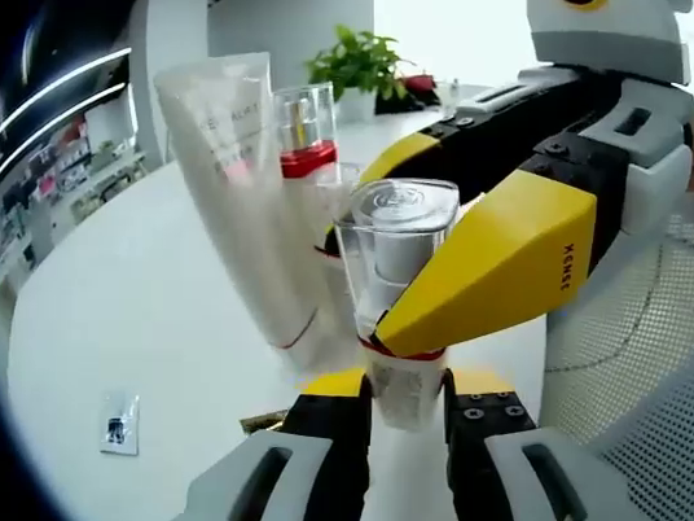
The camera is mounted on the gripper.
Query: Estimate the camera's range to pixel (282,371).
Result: Roughly 18.1 centimeters from the viewpoint.
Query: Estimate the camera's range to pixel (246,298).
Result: Roughly 13.5 centimeters from the viewpoint.
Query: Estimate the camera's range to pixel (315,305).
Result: Roughly 16.5 centimeters from the viewpoint.
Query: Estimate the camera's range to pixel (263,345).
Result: Roughly 20.0 centimeters from the viewpoint.
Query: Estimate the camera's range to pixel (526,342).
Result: Roughly 16.5 centimeters from the viewpoint.
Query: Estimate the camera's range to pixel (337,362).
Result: Roughly 18.2 centimeters from the viewpoint.
